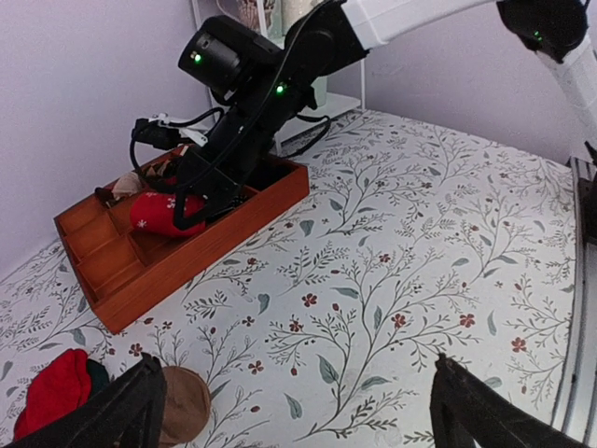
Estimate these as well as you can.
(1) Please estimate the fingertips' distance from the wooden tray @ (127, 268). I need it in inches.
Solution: 14.5 inches.
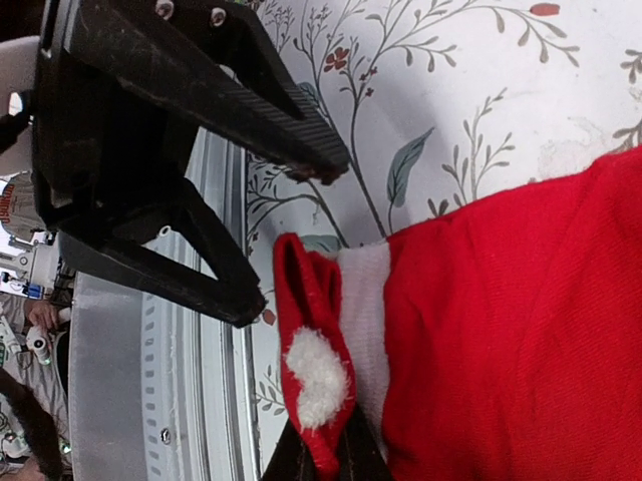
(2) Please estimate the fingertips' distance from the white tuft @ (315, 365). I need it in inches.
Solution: 1.4 inches.
